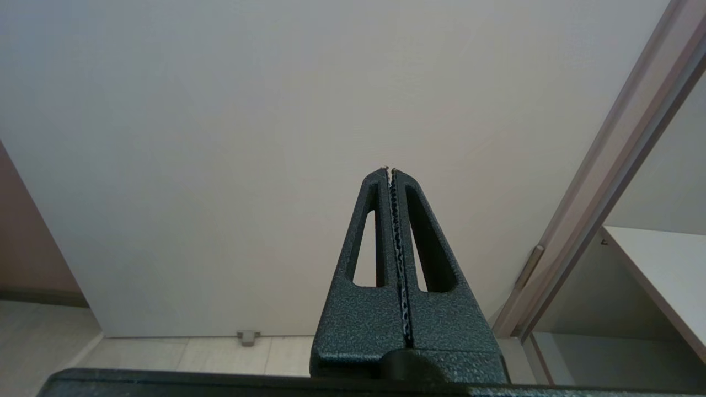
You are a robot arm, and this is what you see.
Operator: what is distance of the small doorstop located at (247, 335) to the camera
Robot: Around 812 mm.
Operator: what is distance of pixel (150, 269) to the camera
Robot: Around 685 mm.
Operator: what is distance of pixel (147, 42) to the camera
Robot: Around 445 mm.
Operator: what is distance of pixel (697, 341) to the camera
Robot: Around 452 mm.
Operator: what is distance of pixel (202, 189) to the camera
Robot: Around 583 mm.
Operator: what is distance of pixel (546, 60) to the camera
Robot: Around 479 mm.
Operator: Depth-wise, pixel (555, 174) or pixel (530, 101): which comes first?
Robot: Pixel (530, 101).
Operator: Give the 3D distance separating the small doorstop located at (247, 335) and pixel (530, 101).
Robot: Around 743 mm.
